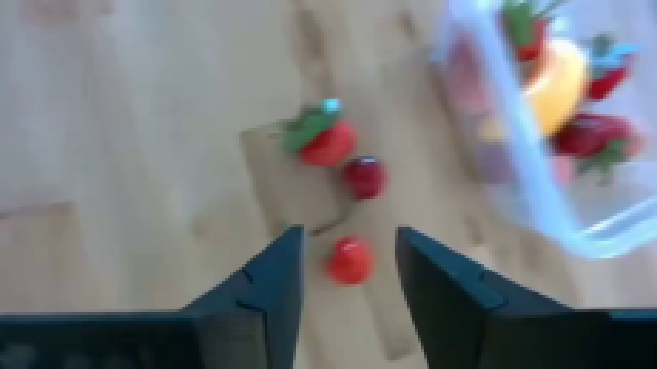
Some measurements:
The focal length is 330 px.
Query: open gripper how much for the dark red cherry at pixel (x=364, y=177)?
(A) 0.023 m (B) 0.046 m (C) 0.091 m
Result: A
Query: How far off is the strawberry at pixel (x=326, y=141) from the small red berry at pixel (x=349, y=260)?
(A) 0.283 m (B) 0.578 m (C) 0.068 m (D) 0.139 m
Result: C
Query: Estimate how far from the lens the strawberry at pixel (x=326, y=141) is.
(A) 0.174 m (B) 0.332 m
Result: A
